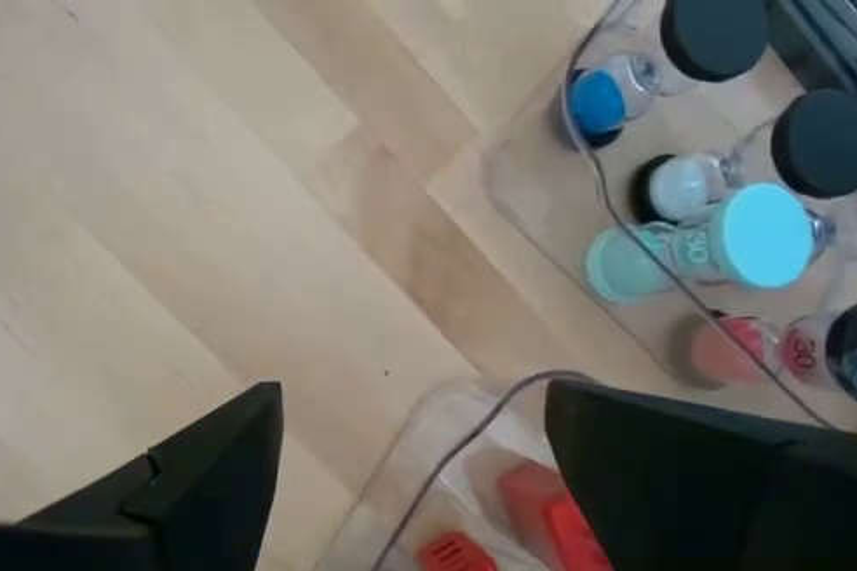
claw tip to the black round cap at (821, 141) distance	9.5 inches
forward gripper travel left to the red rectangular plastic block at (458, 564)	4.7 inches
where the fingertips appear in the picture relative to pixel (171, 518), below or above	above
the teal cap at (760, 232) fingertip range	7.9 inches
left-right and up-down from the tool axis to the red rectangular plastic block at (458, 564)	right by 1.3 inches, down by 6.2 inches
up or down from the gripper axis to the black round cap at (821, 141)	up
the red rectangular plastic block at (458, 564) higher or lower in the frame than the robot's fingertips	lower
